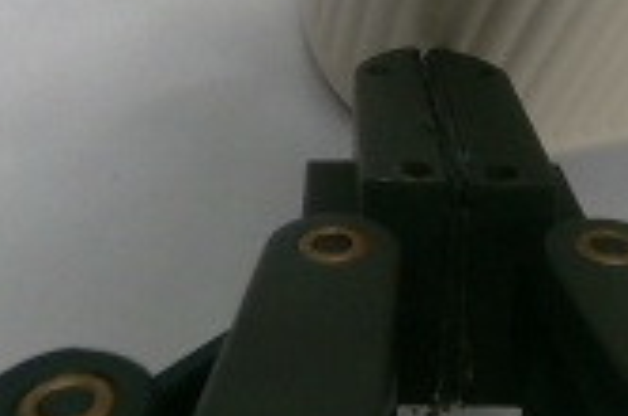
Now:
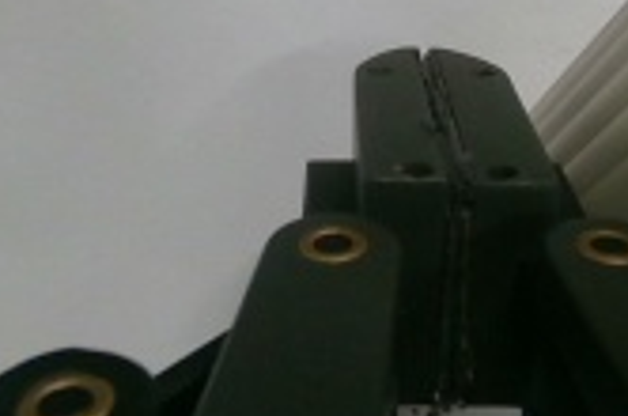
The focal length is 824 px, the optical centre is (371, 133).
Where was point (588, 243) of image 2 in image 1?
on the gripper
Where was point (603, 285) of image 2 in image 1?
on the gripper
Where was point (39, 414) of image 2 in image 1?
on the gripper
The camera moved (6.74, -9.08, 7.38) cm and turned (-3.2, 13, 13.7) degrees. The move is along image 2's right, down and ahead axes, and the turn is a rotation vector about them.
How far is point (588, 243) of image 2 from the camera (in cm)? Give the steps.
Match in image 1: it moves with the camera, so can't triangulate
Depth: about 7.4 cm
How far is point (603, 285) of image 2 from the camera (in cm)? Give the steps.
Match in image 1: it moves with the camera, so can't triangulate
Depth: about 6.8 cm
